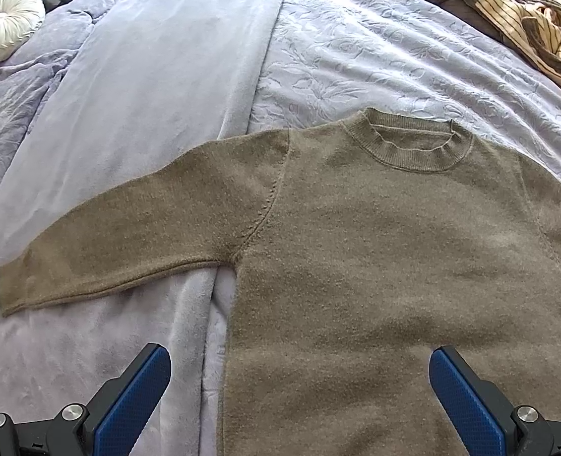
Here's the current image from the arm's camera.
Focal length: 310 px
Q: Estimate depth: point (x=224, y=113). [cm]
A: About 39.4 cm
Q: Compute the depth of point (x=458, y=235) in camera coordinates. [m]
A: About 0.297 m
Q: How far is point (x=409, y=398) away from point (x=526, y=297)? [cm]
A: About 17.6 cm
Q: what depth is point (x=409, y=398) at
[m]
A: About 0.230 m
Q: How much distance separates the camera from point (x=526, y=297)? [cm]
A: About 25.5 cm
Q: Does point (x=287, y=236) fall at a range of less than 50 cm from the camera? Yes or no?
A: Yes
